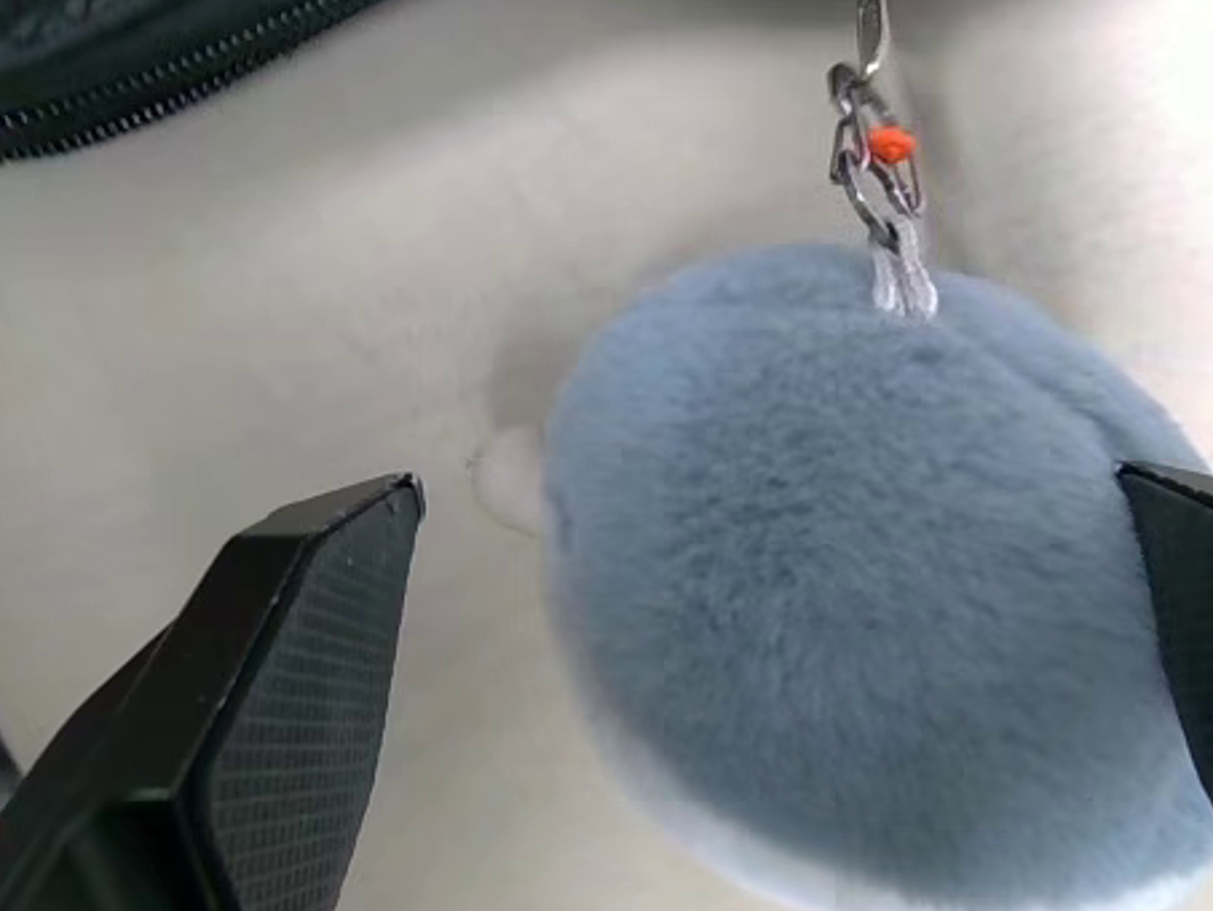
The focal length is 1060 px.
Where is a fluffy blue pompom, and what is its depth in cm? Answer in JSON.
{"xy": [879, 580], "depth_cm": 9.3}
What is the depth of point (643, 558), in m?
0.10
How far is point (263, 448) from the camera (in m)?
0.15
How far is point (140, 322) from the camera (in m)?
0.15
